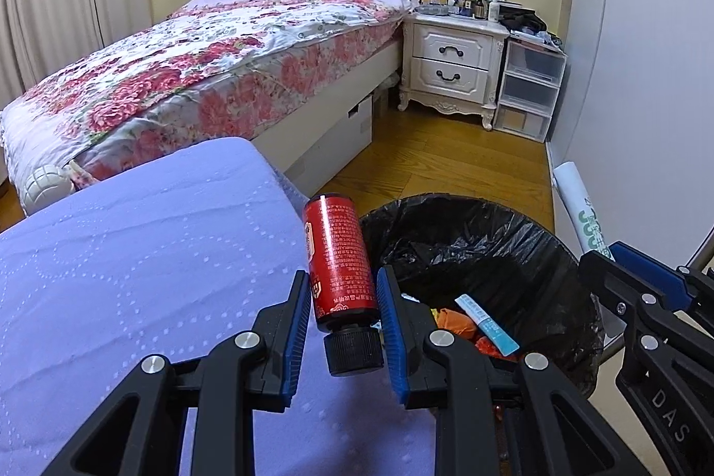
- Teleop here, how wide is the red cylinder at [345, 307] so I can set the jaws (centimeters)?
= 2.2
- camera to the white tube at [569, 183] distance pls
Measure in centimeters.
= 13.5
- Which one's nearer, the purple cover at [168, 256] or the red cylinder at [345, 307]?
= red cylinder
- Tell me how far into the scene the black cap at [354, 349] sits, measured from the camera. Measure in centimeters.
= 10.1
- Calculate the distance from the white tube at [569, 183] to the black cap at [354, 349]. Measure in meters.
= 0.134
